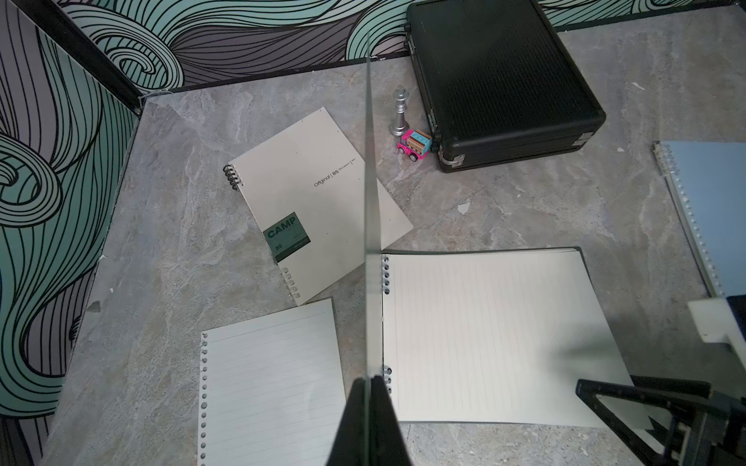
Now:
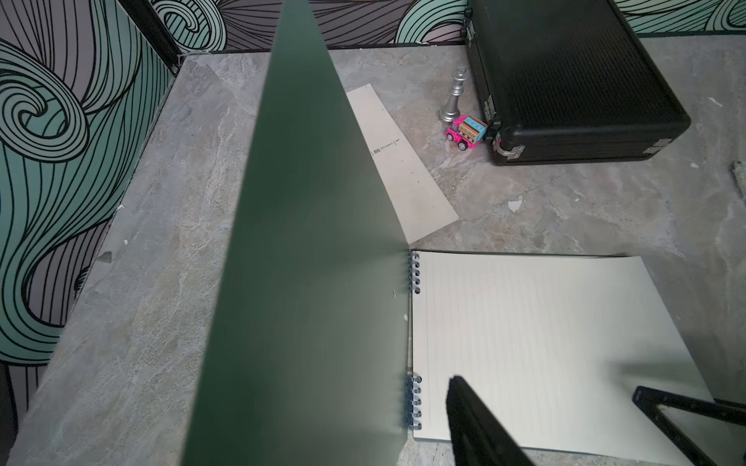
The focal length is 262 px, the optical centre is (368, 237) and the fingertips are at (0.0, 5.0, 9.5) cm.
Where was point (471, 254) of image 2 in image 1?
[427, 259]
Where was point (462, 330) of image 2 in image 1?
[424, 325]
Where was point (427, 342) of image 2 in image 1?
[396, 338]
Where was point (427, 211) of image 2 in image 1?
[384, 224]
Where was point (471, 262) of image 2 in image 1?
[428, 266]
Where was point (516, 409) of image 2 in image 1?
[474, 391]
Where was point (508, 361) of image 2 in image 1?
[465, 349]
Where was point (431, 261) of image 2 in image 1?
[393, 269]
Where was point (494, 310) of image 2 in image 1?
[450, 306]
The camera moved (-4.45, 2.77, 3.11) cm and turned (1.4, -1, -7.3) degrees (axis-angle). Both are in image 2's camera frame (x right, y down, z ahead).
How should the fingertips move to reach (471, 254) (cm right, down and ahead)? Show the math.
Same point in image 1: (427, 259)
Lens distortion: small
Without the rotation = (427, 259) rotated by (-1.4, 1, 7.3) degrees = (428, 273)
Shift in x = 428 - 471 = -43 px
Pixels from centre = 428 - 368 = 60 px
Depth = (focal length * move right - pixels from centre * move ahead) / shift = (262 * (-4.45) - 60 * 3.11) / (-43) = (-1165.9 - 186.6) / (-43) = -1352.5 / (-43) = 31.5 cm
Right of the camera: about 12.6 cm
Down from the camera: about 1.9 cm
From the fingertips = (right, down, depth) - fingertips = (12.6, 1.9, 31.5) - (0.0, 5.0, 9.5) = (12.6, -3.1, 22.0) cm
Is that point where the fingertips would close? no
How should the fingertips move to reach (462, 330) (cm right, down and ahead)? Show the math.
Same point in image 1: (424, 325)
Lens distortion: small
Without the rotation = (424, 325) rotated by (-1.4, 1, 7.3) degrees = (417, 339)
Shift in x = 417 - 462 = -45 px
Pixels from centre = 417 - 368 = 49 px
Depth = (focal length * move right - pixels from centre * move ahead) / shift = (262 * (-4.45) - 49 * 3.11) / (-45) = (-1165.9 - 152.39) / (-45) = -1318.29 / (-45) = 29.3 cm
Right of the camera: about 10.5 cm
Down from the camera: about 9.7 cm
From the fingertips = (right, down, depth) - fingertips = (10.5, 9.7, 29.3) - (0.0, 5.0, 9.5) = (10.5, 4.7, 19.8) cm
Is that point where the fingertips would close? no
